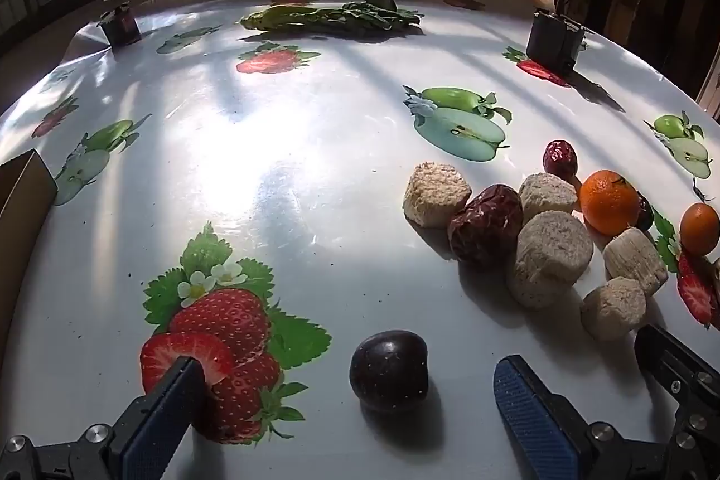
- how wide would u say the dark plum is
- 2.3 centimeters
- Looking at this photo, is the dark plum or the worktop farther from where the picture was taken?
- the worktop
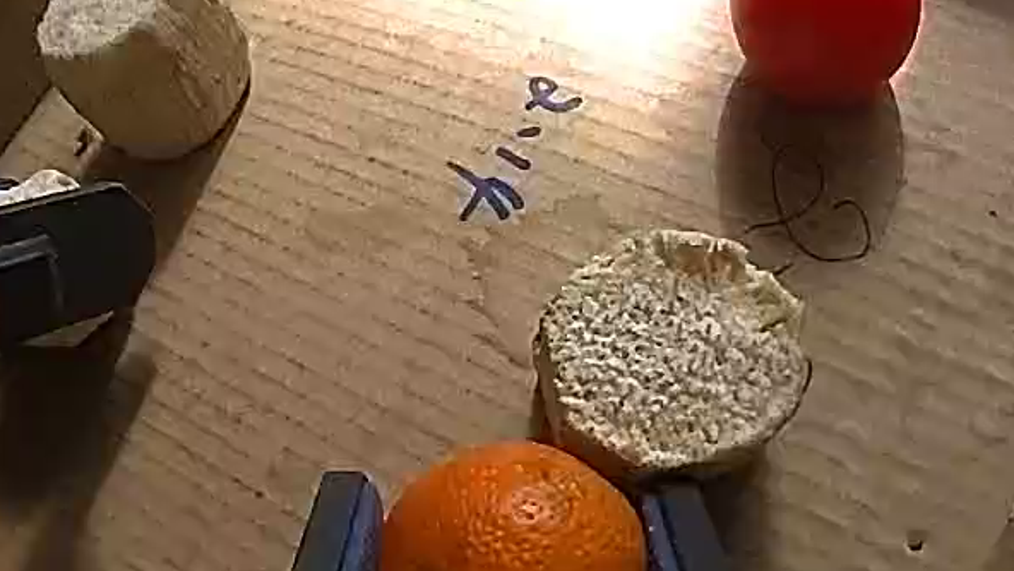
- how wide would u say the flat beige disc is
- 3.1 centimeters
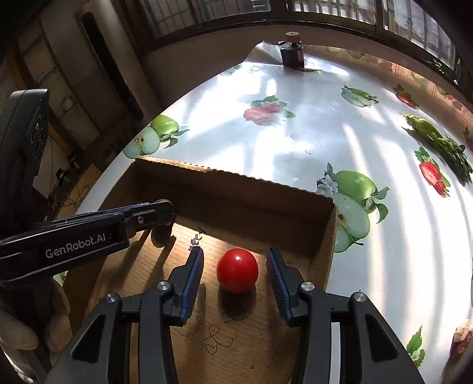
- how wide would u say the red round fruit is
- 2.7 centimeters
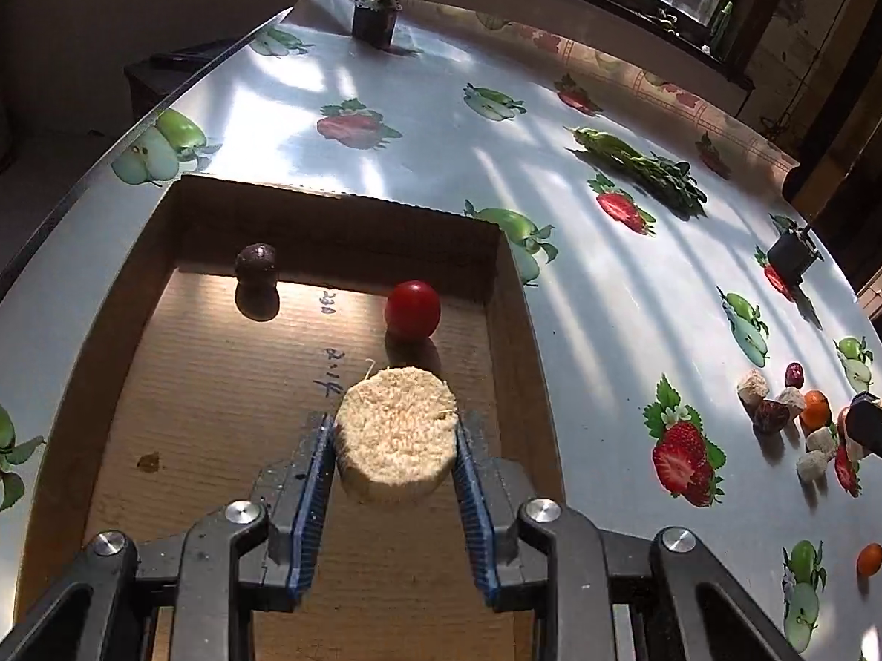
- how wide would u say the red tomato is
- 2.8 centimeters
